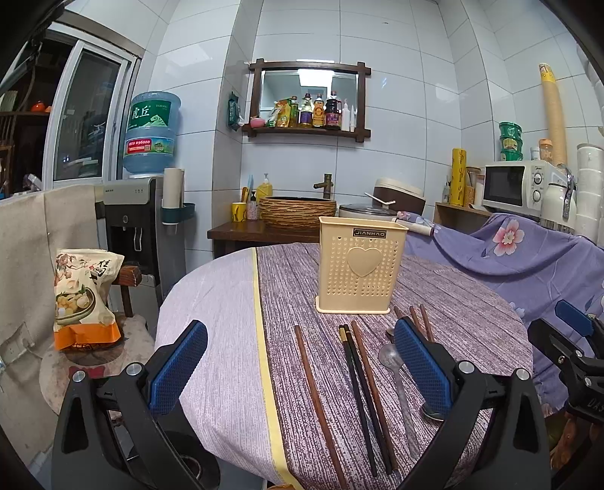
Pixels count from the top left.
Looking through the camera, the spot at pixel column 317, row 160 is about 133.3 centimeters away.
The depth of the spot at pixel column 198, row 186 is 101.3 centimeters.
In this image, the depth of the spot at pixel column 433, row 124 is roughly 120.0 centimeters.
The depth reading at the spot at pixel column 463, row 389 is 5.2 centimeters.
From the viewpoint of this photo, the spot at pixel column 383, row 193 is 115.5 centimeters away.
